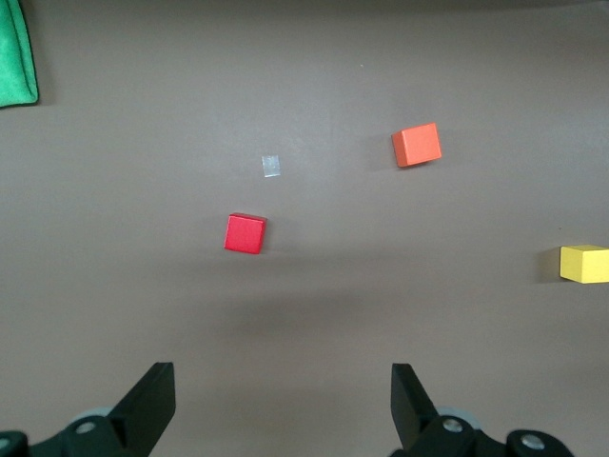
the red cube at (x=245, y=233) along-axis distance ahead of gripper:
34.7 centimetres
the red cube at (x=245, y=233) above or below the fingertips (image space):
above
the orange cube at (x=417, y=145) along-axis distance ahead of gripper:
35.8 centimetres
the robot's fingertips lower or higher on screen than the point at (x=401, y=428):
higher
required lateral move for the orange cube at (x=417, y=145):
right
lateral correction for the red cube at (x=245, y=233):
left
